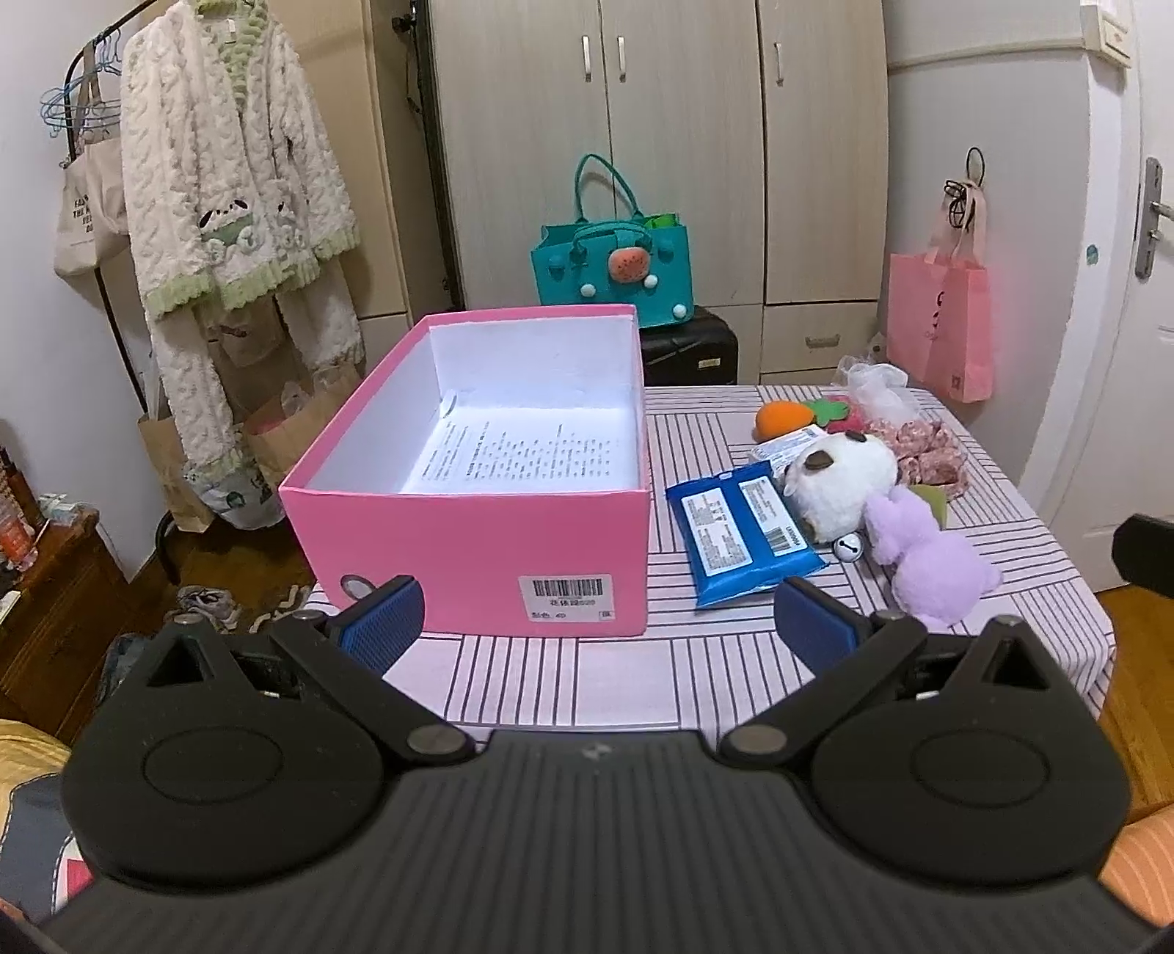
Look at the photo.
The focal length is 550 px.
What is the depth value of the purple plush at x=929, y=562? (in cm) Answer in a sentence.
The camera sees the purple plush at x=929, y=562 at a depth of 29 centimeters.
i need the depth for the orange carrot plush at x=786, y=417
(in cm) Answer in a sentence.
From the viewpoint of this photo, the orange carrot plush at x=786, y=417 is 46 centimeters away.
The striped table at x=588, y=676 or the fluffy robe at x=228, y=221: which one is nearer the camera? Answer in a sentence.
Between the striped table at x=588, y=676 and the fluffy robe at x=228, y=221, the one closer to the camera is the striped table.
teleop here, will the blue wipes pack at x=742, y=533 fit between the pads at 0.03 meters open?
no
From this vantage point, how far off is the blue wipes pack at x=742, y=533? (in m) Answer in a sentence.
From the viewpoint of this photo, the blue wipes pack at x=742, y=533 is 0.35 meters away.
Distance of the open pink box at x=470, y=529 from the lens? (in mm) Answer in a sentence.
Relative to the camera, the open pink box at x=470, y=529 sits at a depth of 265 millimeters.
